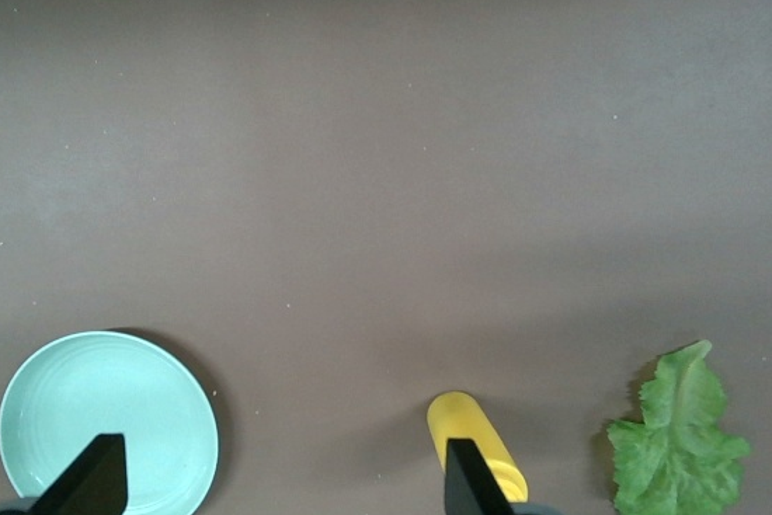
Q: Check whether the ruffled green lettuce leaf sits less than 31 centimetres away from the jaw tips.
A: no
